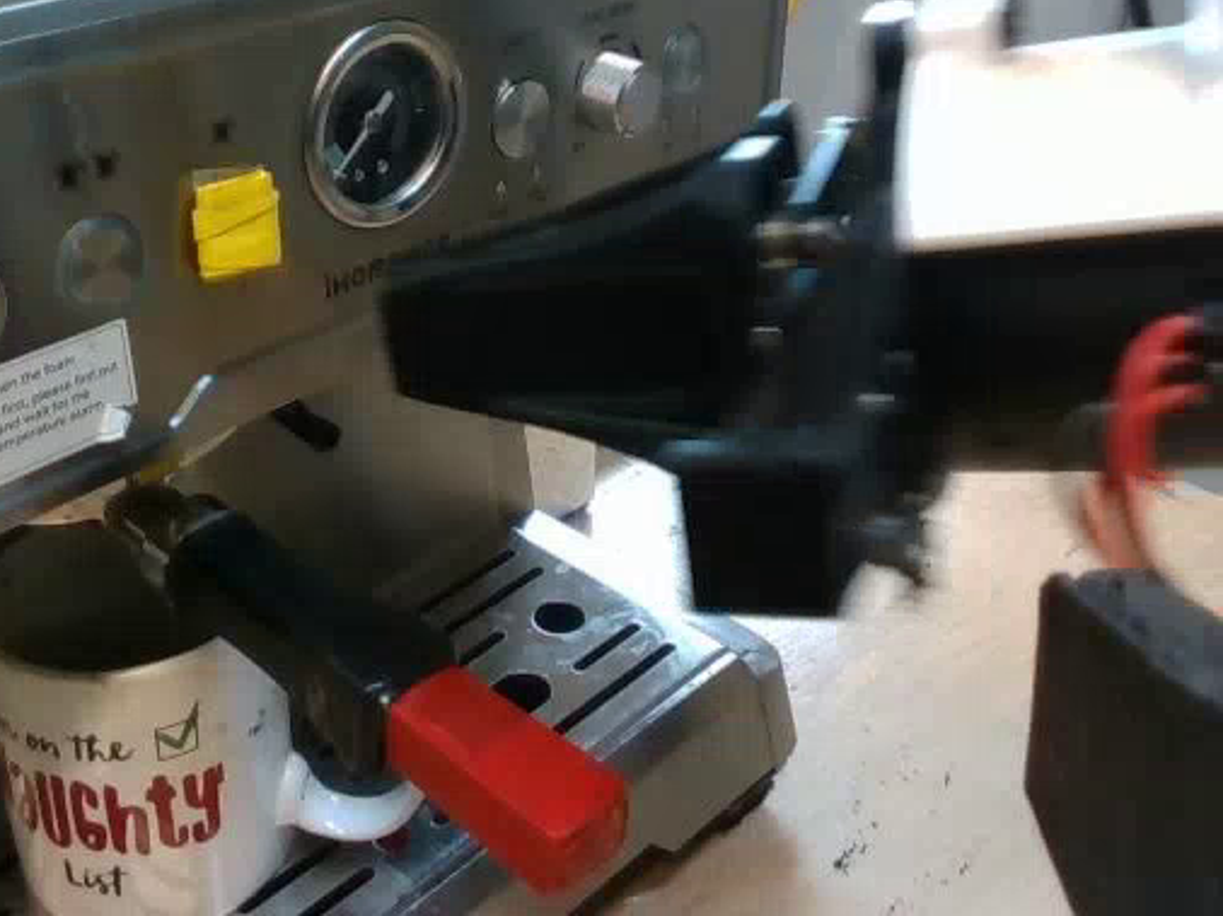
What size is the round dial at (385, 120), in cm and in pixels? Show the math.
Actual size ≈ 4.4 cm
Endpoints: (374, 225), (397, 23)
Size in pixels = √((397 - 374)² + (225 - 23)²) = 203 px
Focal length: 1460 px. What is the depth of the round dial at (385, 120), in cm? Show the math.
Distance = focal length · actual size / size in pixels = 1460 · 4.4 / 203 = 31.6 cm
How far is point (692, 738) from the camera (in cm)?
48.2
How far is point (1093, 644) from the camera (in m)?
0.106
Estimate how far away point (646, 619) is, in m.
0.521
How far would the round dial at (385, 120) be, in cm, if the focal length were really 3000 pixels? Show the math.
Distance = focal length · actual size / size in pixels = 3000 · 4.4 / 203 = 65.0 cm
